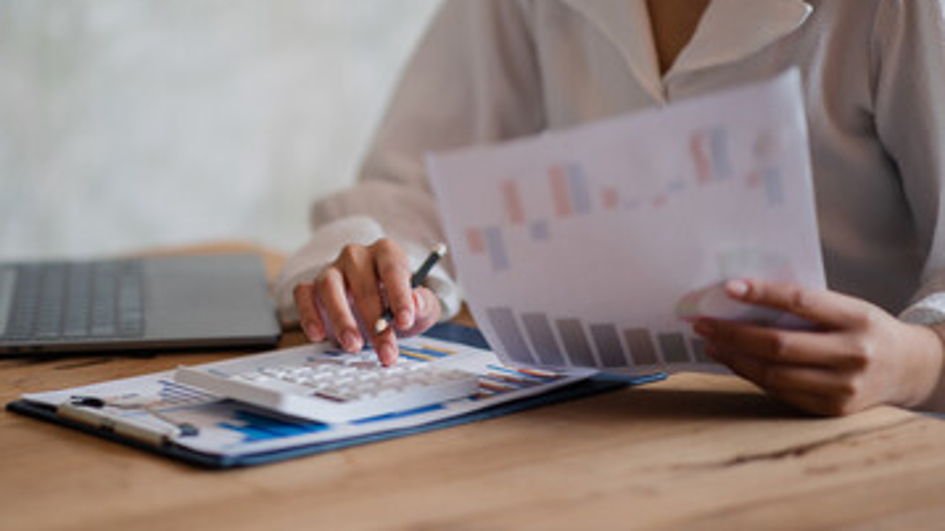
- Tell me the distance from the viewpoint to the printed document at (x=629, y=225).
1. 4.094 metres 2. 0.986 metres 3. 2.009 metres
- 2
- How far off is the clipboard at (x=318, y=447) from whoever took this picture?
1. 0.988 metres 2. 2.172 metres
- 1
- Depth reading at the surface at (x=434, y=91)?
1. 3.091 metres 2. 1.498 metres 3. 6.379 metres
- 2
- How far from the surface at (x=402, y=397) is the printed document at (x=629, y=225)?
1. 0.072 metres 2. 0.145 metres
- 2
